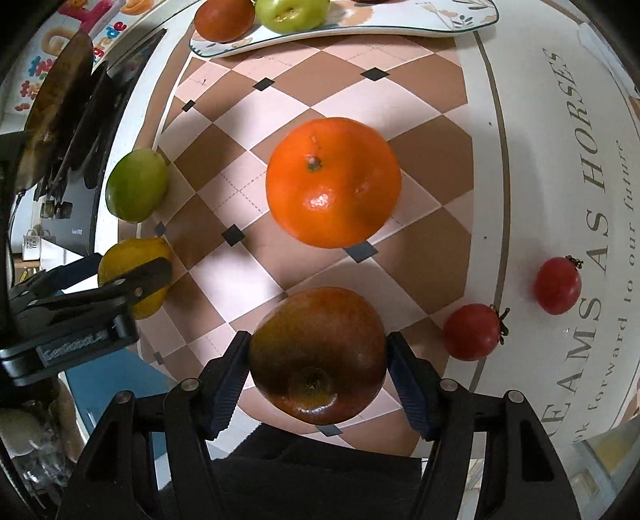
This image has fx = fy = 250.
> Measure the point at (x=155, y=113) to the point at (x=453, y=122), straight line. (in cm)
28.4 centimeters
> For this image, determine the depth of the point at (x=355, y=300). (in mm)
99 millimeters
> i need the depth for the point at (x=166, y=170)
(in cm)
16.4 centimeters
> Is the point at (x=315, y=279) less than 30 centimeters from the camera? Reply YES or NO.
YES
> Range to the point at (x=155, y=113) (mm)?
185 millimeters
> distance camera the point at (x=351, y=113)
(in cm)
13.0 centimeters
